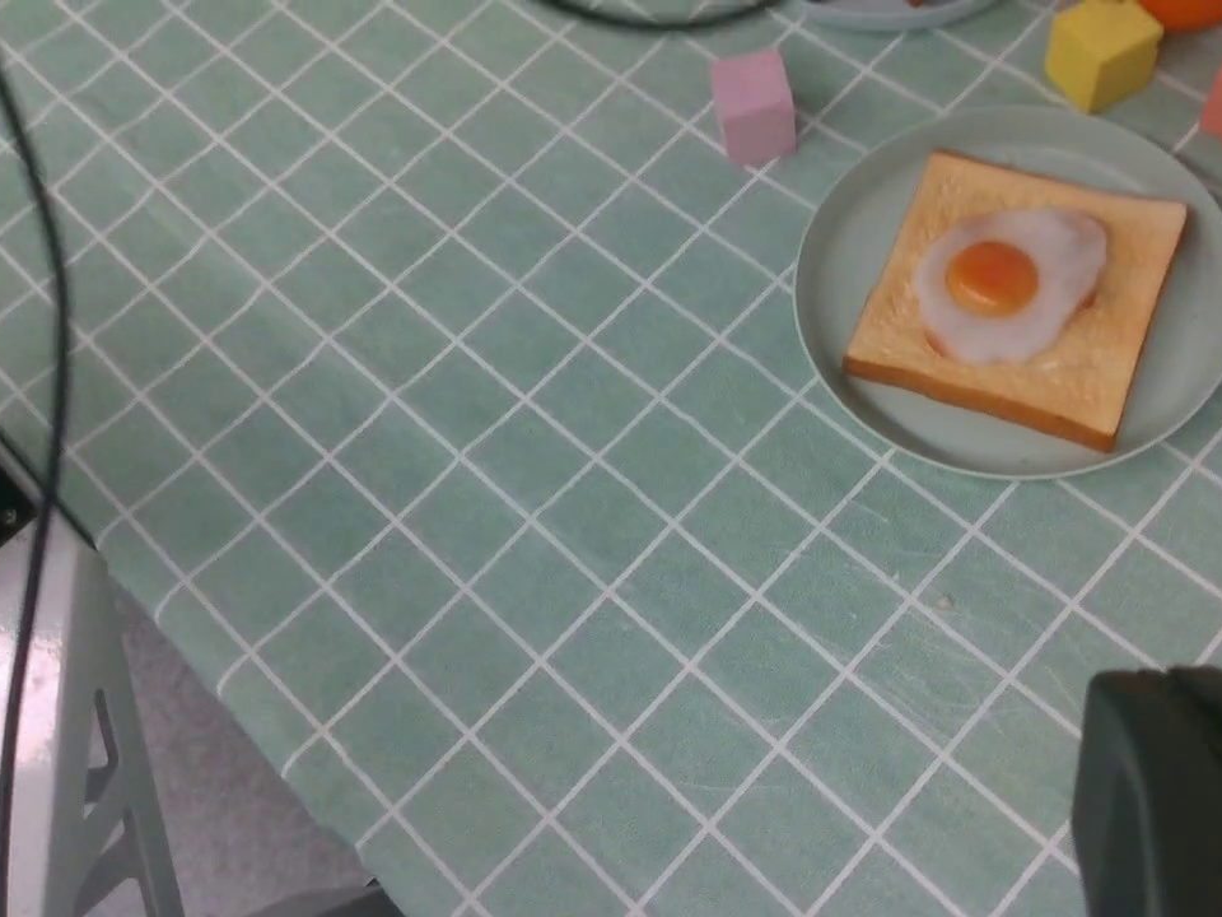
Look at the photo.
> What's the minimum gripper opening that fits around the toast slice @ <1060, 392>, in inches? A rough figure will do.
~4 in
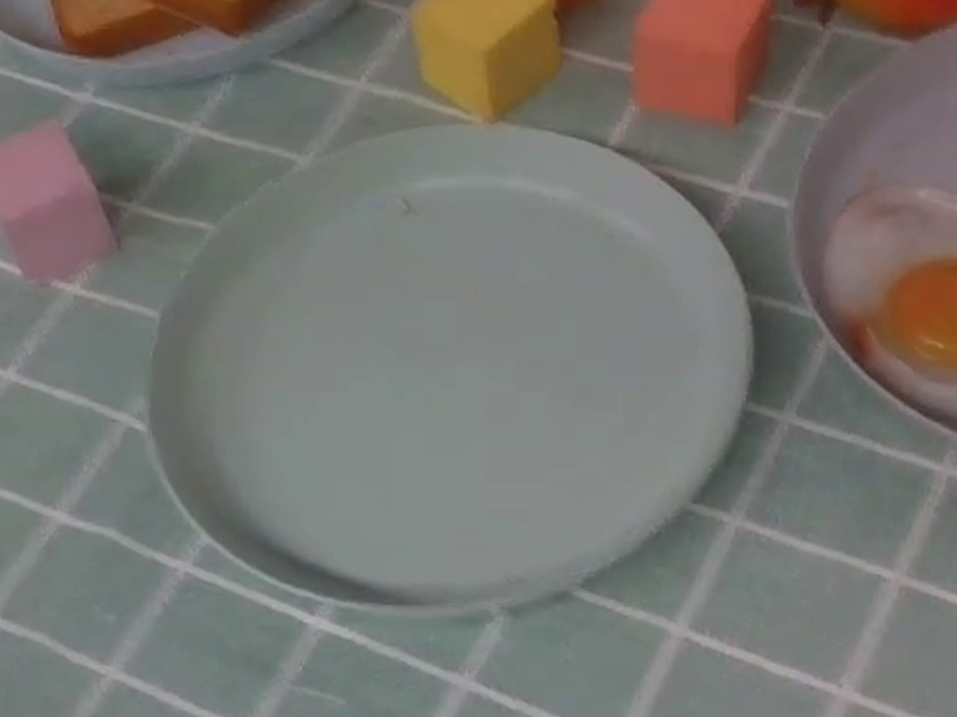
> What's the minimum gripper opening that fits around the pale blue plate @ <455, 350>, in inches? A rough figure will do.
~7 in
